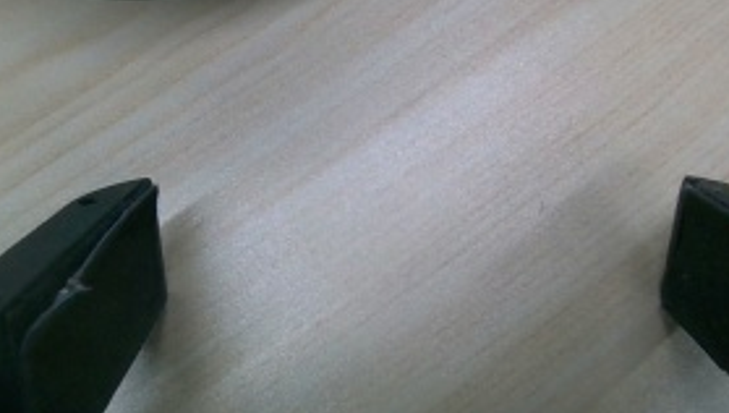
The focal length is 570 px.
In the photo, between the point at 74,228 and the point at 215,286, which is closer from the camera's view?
the point at 74,228

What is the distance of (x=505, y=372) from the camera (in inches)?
3.78

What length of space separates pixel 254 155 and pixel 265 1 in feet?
0.110

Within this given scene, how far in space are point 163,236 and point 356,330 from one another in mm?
38

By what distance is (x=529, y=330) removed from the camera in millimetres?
98

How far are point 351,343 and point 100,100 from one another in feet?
0.216

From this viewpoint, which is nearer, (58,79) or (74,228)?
(74,228)

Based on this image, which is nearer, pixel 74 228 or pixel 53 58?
pixel 74 228

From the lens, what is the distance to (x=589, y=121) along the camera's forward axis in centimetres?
10.8

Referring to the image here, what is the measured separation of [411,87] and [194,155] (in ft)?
0.142

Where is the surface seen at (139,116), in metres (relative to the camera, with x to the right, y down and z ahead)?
(-0.043, -0.017, 0.106)

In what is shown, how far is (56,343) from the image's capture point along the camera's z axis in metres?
0.061

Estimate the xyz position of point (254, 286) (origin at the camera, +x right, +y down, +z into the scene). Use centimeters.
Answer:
(-1.9, 1.4, 9.9)

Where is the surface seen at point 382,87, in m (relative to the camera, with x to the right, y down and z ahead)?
(0.004, -0.023, 0.109)

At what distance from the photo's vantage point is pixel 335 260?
0.100 metres

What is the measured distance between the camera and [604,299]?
9.9cm

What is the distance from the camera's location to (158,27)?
0.111 m

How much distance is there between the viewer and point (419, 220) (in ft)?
0.336

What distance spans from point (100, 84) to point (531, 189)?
0.084 meters

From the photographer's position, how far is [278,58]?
0.110 meters

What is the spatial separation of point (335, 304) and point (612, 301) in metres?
0.048
